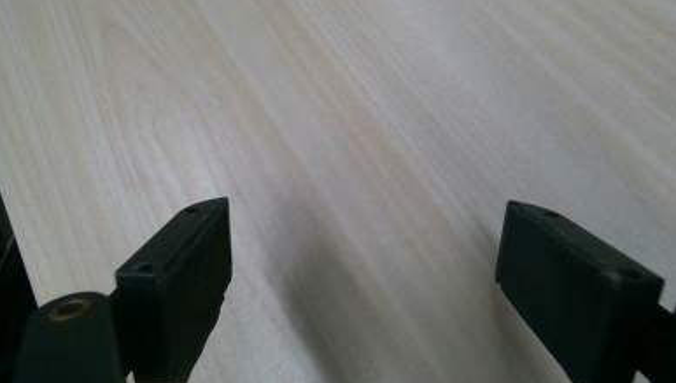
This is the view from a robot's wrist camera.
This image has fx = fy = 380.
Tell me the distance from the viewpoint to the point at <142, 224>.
Approximately 5.3 in.
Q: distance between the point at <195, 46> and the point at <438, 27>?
Approximately 3.6 in.
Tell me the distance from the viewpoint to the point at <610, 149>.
Approximately 4.4 in.
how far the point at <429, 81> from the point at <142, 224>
Approximately 4.4 in.
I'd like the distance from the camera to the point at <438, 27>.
Approximately 5.1 in.
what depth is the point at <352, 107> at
Approximately 5.1 in.
